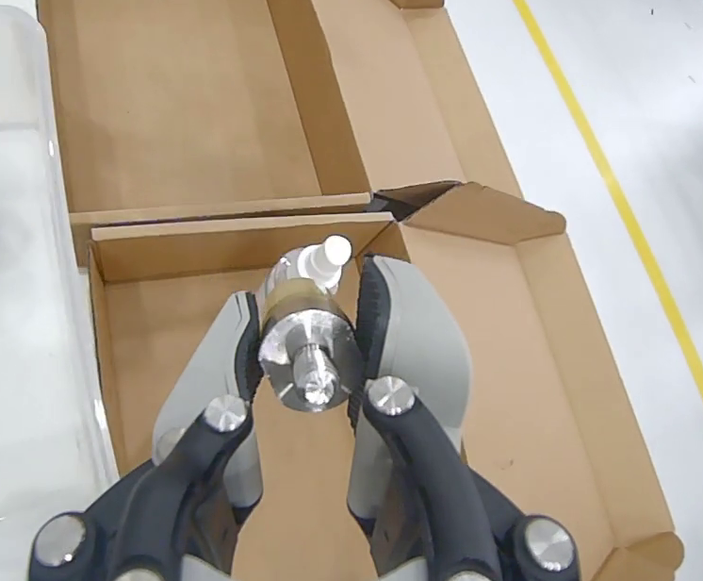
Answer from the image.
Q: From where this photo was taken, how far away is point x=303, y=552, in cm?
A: 30.8 centimeters
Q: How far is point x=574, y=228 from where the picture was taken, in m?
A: 1.568 meters
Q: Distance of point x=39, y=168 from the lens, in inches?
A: 12.4 inches
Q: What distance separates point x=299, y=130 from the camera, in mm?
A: 419 millimeters
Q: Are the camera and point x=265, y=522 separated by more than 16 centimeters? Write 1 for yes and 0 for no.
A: 1
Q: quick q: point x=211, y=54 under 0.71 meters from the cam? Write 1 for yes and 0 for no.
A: 1
